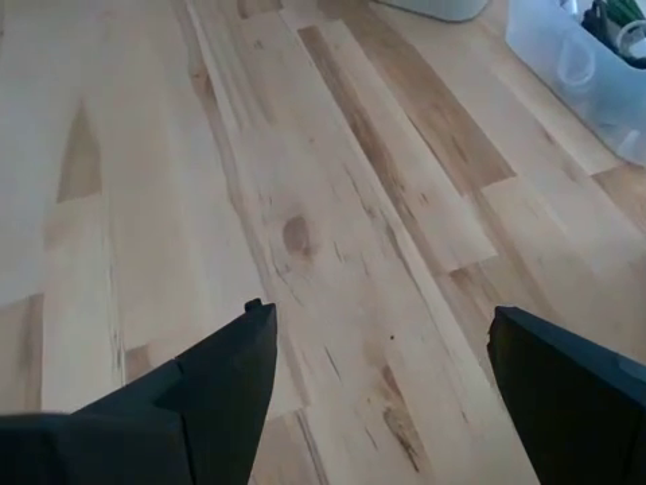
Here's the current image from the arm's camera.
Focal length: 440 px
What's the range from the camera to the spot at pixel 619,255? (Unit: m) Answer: 0.247 m
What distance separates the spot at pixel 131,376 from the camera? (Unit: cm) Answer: 23.5 cm
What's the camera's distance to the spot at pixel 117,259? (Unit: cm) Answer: 27.8 cm
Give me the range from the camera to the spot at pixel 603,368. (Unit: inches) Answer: 2.6 in
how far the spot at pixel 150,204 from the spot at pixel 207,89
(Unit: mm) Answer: 121 mm
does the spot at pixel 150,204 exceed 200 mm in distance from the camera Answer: Yes
